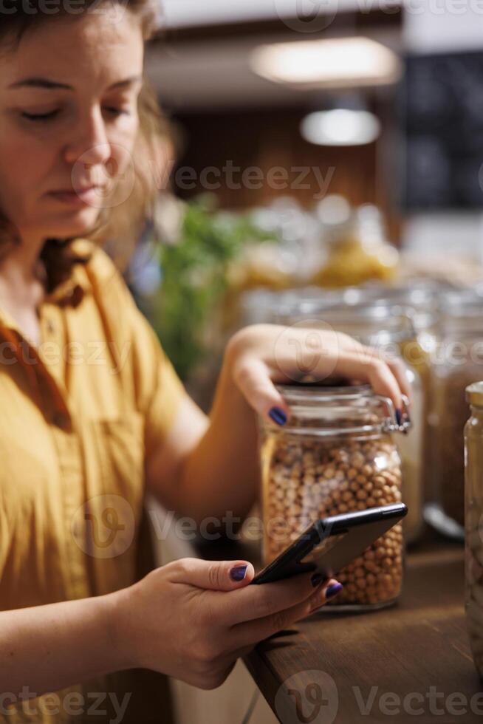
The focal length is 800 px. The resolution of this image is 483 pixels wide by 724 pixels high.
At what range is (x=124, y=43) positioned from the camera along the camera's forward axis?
713 mm

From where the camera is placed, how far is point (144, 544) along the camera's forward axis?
93 cm

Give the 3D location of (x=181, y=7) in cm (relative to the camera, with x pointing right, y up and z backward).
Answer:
(-23, 135, -304)

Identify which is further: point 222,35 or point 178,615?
point 222,35

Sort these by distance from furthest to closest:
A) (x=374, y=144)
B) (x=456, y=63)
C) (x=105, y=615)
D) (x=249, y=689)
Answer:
(x=374, y=144), (x=456, y=63), (x=249, y=689), (x=105, y=615)

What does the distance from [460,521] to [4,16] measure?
624mm

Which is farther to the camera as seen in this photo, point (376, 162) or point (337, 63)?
point (376, 162)

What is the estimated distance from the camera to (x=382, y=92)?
513 centimetres

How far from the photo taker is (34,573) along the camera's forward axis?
2.52 feet

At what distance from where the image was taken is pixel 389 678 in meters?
0.52

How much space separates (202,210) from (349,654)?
1.00m

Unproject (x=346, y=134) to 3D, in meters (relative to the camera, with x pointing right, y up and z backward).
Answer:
(0.63, 1.36, -4.80)

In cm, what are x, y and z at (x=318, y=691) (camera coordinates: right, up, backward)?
(5, -20, -50)

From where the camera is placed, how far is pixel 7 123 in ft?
2.29

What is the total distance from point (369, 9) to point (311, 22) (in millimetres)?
221

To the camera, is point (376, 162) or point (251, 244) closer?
point (251, 244)

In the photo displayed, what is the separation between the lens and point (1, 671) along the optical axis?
1.92ft

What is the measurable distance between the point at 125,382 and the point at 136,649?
0.42 metres

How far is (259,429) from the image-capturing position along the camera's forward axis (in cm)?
70

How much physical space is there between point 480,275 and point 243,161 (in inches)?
195

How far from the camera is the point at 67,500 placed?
0.81 metres

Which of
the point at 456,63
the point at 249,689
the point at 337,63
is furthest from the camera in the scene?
the point at 337,63

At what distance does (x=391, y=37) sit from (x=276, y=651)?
123 inches
